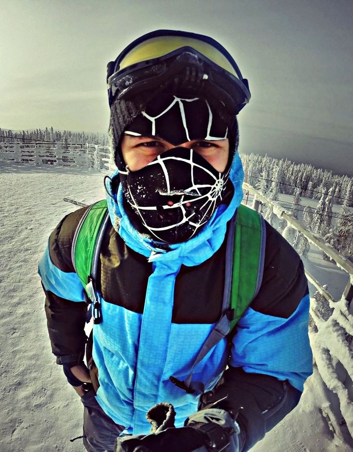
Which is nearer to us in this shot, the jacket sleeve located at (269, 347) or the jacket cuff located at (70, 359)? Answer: jacket sleeve
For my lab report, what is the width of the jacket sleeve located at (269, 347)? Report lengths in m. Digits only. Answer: 0.163
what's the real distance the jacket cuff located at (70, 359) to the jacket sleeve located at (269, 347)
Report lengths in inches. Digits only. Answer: 21.8
